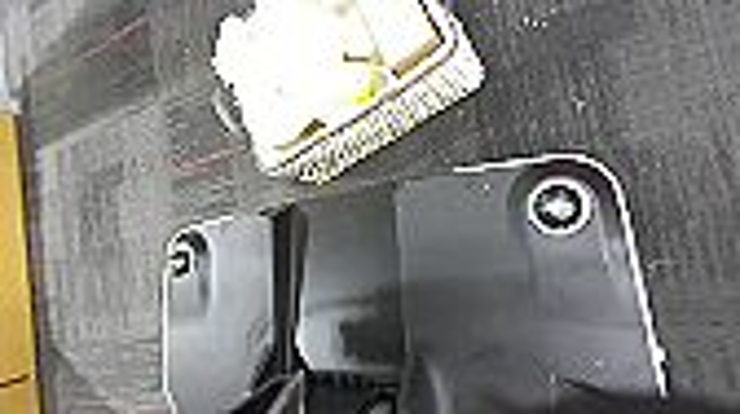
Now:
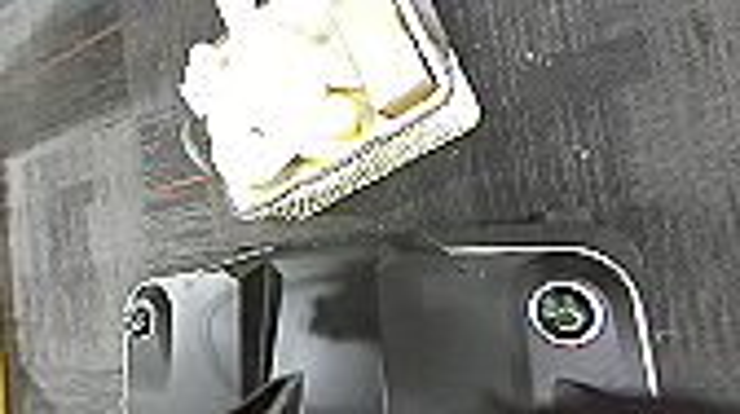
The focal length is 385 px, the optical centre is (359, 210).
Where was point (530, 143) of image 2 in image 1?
[530, 99]
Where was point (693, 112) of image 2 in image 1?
[677, 59]
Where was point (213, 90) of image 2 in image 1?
[243, 59]
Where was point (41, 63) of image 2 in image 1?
[72, 59]
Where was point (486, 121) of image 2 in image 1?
[490, 81]
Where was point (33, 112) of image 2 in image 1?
[65, 103]
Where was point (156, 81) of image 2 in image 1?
[182, 67]
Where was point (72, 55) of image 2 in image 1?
[102, 49]
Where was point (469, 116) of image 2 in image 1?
[473, 72]
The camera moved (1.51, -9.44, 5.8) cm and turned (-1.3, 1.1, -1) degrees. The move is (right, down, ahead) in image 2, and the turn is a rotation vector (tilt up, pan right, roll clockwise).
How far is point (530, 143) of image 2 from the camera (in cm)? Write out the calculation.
In image 1: (530, 99)
Lens distortion: small
Without the rotation = (530, 99) rotated by (1.3, -1.1, 1) degrees = (524, 93)
Shift in y = 93 - 143 = -50 px
Pixels from centre = 93 - 210 = -117 px
Depth = (focal length * move down - pixels from centre * move ahead) / shift = (385 * (-9.44) - (-117) * 5.8) / (-50) = (-3634.4 - (-678.6)) / (-50) = -2955.8 / (-50) = 59.1 cm
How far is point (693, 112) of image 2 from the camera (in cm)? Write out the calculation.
In image 1: (677, 59)
Lens distortion: small
Without the rotation = (677, 59) rotated by (1.3, -1.1, 1) degrees = (670, 57)
Shift in y = 57 - 112 = -55 px
Pixels from centre = 57 - 210 = -153 px
Depth = (focal length * move down - pixels from centre * move ahead) / shift = (385 * (-9.44) - (-153) * 5.8) / (-55) = (-3634.4 - (-887.4)) / (-55) = -2747 / (-55) = 49.9 cm
